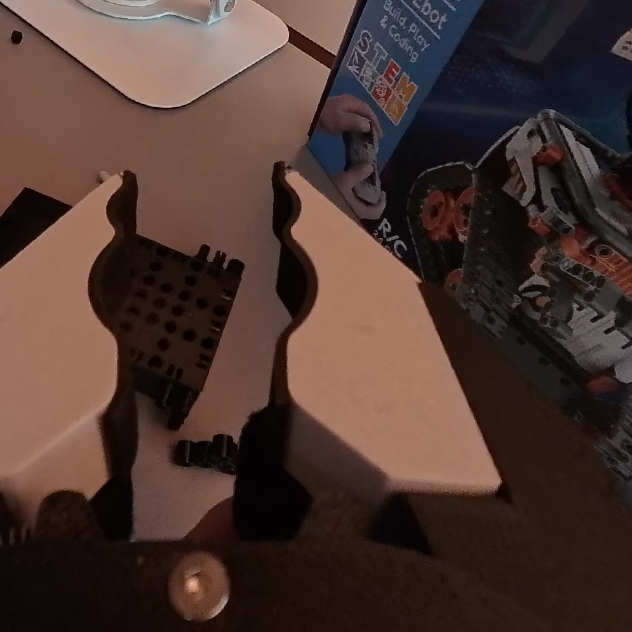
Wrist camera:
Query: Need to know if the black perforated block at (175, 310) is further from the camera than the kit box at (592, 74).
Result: yes
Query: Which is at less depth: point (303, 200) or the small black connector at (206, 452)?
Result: point (303, 200)
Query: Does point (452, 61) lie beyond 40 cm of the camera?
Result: no
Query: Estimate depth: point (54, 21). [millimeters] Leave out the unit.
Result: 288
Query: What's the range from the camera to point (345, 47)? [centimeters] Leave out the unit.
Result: 26.3
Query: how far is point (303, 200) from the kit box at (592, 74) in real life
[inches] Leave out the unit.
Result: 4.8
